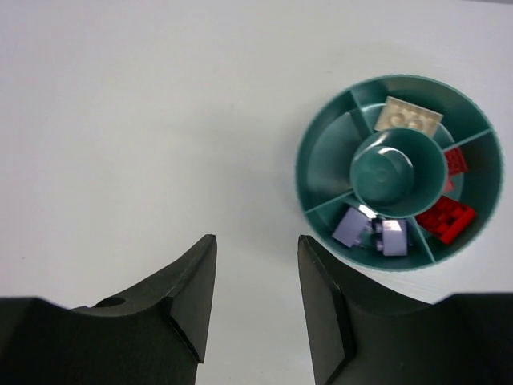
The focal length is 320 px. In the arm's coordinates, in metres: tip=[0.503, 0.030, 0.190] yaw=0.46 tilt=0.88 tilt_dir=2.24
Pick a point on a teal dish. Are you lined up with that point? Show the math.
Teal dish: at (300, 172)
Spot straight below the gripper: (304, 215)
Offset right in the picture ~ 0.005 m
Offset up in the picture ~ 0.041 m
Picture right, in the arm's axes = (cos(yaw), sin(yaw)) = (cos(0.46), sin(0.46)) = (0.896, 0.444)
Picture up, in the arm's axes = (-sin(yaw), cos(yaw)) = (-0.444, 0.896)
Move = offset right * picture right + offset up * picture up = 0.005 * (0.896, 0.444) + 0.041 * (-0.444, 0.896) = (-0.014, 0.039) m
Goal = tip + move = (0.503, 0.030) + (-0.014, 0.039) = (0.489, 0.069) m
Length of the move = sqrt((-0.014)**2 + 0.039**2) = 0.041 m
Lined up (within 0.02 m)? 0.041 >= 0.02, so no
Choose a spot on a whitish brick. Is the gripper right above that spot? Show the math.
Whitish brick: at (410, 116)
Spot straight below the gripper: (304, 215)
Offset right in the picture ~ 0.100 m
Offset up in the picture ~ 0.091 m
Picture right, in the arm's axes = (cos(yaw), sin(yaw)) = (cos(0.46), sin(0.46)) = (0.896, 0.444)
Picture up, in the arm's axes = (-sin(yaw), cos(yaw)) = (-0.444, 0.896)
Move = offset right * picture right + offset up * picture up = 0.100 * (0.896, 0.444) + 0.091 * (-0.444, 0.896) = (0.049, 0.126) m
Goal = tip + move = (0.503, 0.030) + (0.049, 0.126) = (0.552, 0.156) m
Length of the move = sqrt(0.049**2 + 0.126**2) = 0.135 m
Lined up (within 0.02 m)? 0.135 >= 0.02, so no
